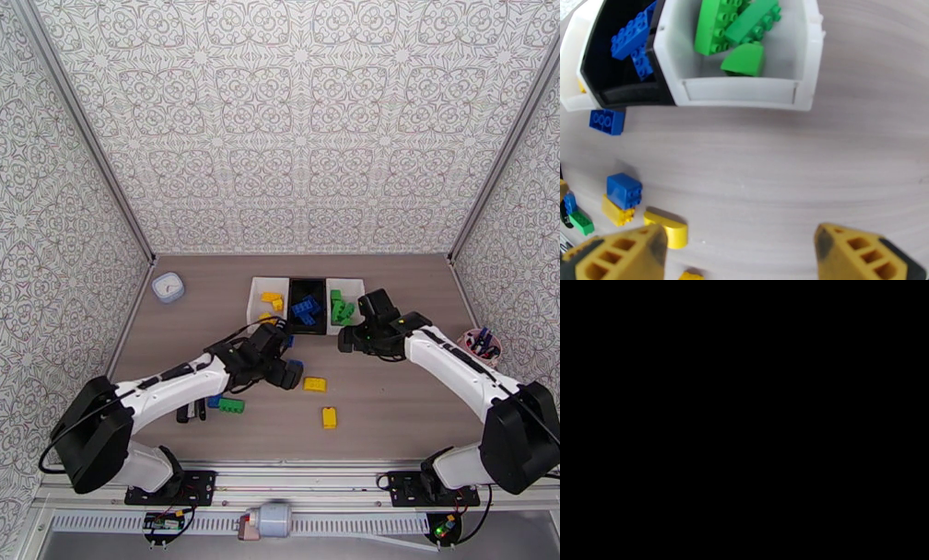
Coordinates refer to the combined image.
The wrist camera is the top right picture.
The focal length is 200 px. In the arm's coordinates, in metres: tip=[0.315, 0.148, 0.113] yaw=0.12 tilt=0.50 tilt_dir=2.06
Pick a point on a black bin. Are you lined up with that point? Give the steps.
Black bin: at (620, 95)
Where the gripper would land: (765, 188)
Gap right in the picture ≈ -0.150 m
Gap up in the picture ≈ 0.100 m
Picture right, in the arm's axes = (cos(yaw), sin(yaw)) = (cos(0.12), sin(0.12)) = (0.993, 0.120)
Picture up, in the arm's axes = (-sin(yaw), cos(yaw)) = (-0.120, 0.993)
Move = gap right × picture right + gap up × picture up = -0.150 × (0.993, 0.120) + 0.100 × (-0.120, 0.993) = (-0.161, 0.081) m
New position = tip + move = (0.315, 0.148) + (-0.161, 0.081) = (0.154, 0.229) m
Length of the move = √((-0.161)² + 0.081²) = 0.180 m
Lined up (within 0.02 m)? 0.180 ≥ 0.02, so no
